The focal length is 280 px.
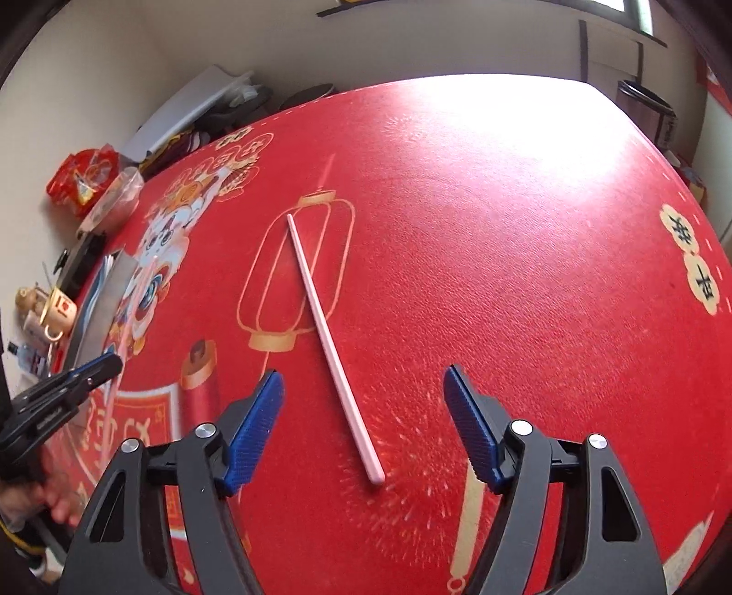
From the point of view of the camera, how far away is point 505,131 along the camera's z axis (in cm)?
22.8

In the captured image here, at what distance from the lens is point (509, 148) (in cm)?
21.4

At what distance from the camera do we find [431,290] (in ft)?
0.55

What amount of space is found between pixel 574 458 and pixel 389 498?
0.310 ft

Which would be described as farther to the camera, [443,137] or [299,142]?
[299,142]

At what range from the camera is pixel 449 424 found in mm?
129

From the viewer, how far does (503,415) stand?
77mm

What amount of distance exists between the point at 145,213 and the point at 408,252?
582 millimetres

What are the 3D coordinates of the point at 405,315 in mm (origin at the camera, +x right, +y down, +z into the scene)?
(26, 7, 166)

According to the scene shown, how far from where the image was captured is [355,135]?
0.972 ft

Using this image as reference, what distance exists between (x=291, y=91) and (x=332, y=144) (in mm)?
1023

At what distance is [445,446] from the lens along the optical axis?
124 mm

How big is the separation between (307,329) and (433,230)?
110 millimetres

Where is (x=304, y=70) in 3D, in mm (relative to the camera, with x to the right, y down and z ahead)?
(-234, -974, 865)

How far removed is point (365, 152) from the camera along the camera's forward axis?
268mm

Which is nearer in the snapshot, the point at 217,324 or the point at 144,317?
the point at 217,324

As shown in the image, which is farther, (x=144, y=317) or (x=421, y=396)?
(x=144, y=317)
